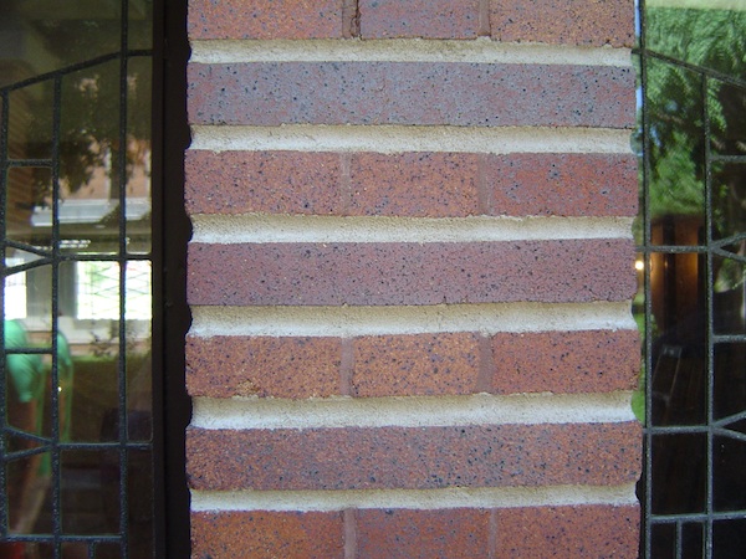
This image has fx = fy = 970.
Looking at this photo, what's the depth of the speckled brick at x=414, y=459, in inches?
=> About 22.7 inches
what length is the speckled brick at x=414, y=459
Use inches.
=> About 10.5 inches
